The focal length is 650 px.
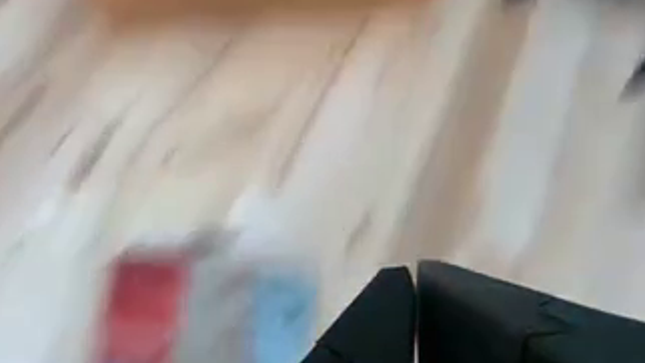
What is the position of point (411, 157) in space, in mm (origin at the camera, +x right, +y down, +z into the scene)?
(59, -16, 423)

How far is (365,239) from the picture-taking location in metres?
0.390

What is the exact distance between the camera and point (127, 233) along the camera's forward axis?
35.4 centimetres

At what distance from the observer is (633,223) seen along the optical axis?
44.4 centimetres

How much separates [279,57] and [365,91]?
0.061 metres

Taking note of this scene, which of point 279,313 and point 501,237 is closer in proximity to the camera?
point 279,313

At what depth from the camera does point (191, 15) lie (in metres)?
0.405

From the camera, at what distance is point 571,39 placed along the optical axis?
0.505 metres

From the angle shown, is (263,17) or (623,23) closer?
(263,17)

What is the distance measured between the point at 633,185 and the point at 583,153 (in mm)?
43

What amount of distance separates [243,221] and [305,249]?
0.039 m

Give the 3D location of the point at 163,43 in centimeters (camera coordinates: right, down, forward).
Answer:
(-9.8, -8.6, 40.8)

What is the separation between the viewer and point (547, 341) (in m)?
0.069

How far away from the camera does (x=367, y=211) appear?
0.398m

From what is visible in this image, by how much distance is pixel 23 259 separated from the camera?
0.334m

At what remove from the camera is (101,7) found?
1.284 feet

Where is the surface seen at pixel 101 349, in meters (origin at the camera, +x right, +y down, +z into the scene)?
(-0.110, 0.084, 0.326)

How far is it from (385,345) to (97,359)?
286 millimetres

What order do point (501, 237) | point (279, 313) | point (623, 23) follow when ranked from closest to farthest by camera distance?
1. point (279, 313)
2. point (501, 237)
3. point (623, 23)

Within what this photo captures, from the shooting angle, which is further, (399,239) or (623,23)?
(623,23)

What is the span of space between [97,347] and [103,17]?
7.78 inches

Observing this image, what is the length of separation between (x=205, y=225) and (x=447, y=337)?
11.86 inches

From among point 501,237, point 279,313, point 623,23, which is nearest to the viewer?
point 279,313
